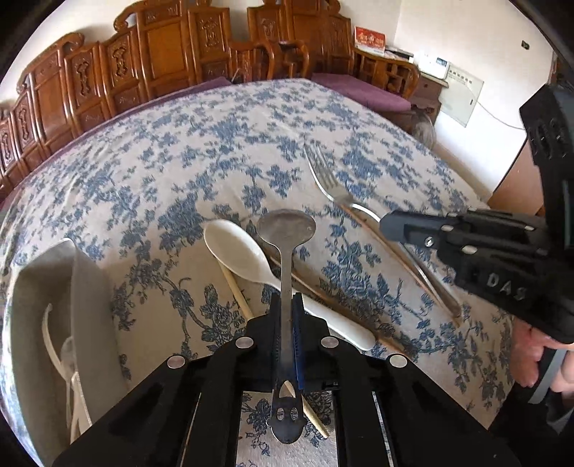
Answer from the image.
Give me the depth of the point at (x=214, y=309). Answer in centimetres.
15

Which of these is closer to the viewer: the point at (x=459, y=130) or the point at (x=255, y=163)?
point at (x=255, y=163)

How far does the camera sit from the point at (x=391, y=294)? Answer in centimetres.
17

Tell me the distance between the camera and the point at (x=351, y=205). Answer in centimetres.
22

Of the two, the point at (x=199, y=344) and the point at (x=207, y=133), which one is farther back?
point at (x=207, y=133)

